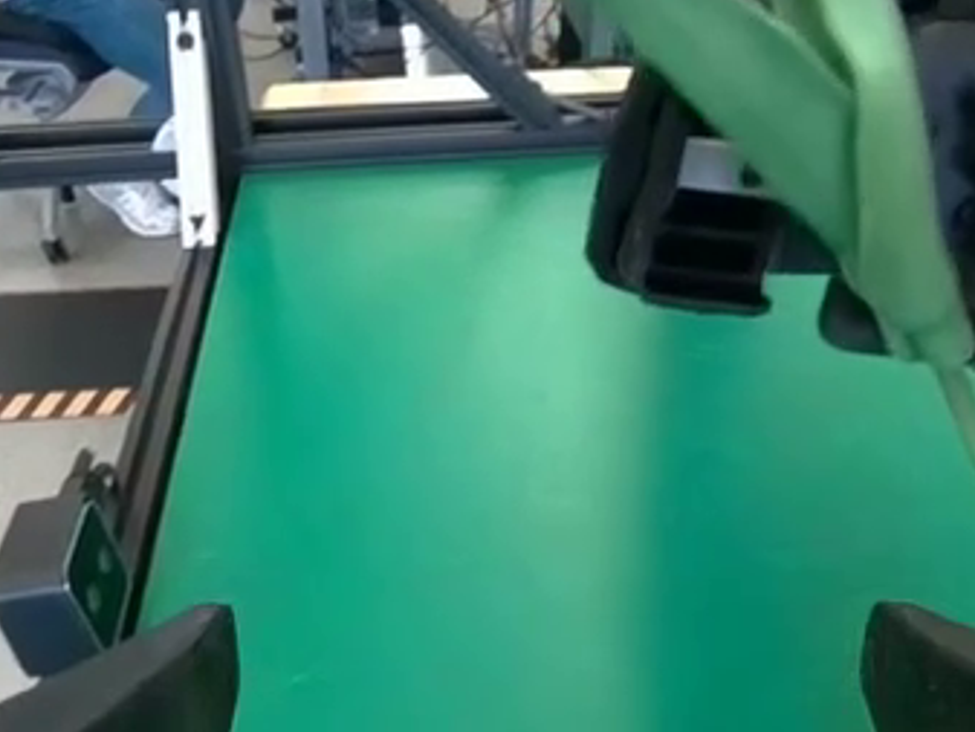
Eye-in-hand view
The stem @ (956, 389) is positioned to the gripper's right.
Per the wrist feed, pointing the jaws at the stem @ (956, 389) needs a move up.
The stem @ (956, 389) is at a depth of 7.1 inches.
